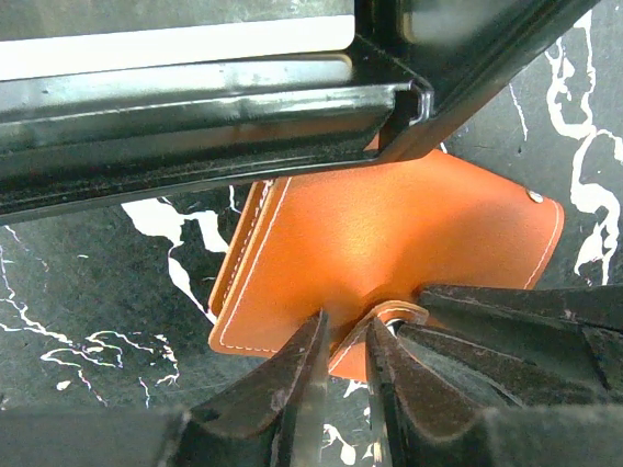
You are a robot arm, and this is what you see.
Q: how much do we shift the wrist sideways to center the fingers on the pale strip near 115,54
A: About 3.9 centimeters left.
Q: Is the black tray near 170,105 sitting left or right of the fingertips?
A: Left, I think.
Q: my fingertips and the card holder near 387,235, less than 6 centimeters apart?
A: yep
